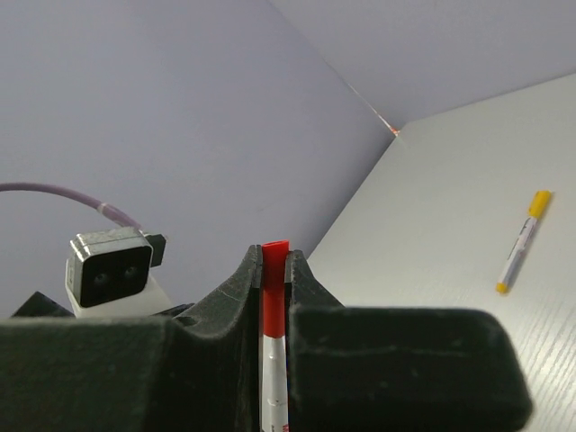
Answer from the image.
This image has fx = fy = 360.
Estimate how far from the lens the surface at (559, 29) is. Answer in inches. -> From the viewpoint of this photo, the surface at (559, 29) is 19.6in away.
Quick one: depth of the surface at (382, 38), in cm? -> Relative to the camera, the surface at (382, 38) sits at a depth of 70.2cm.
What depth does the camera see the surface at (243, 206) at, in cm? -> The surface at (243, 206) sits 78.7cm from the camera.
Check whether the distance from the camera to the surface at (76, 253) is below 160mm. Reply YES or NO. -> NO
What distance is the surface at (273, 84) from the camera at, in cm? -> Along the camera's viewing axis, the surface at (273, 84) is 80.7cm out.
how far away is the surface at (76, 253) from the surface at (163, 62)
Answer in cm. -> The 3D distance between the surface at (163, 62) and the surface at (76, 253) comes to 62.7cm.
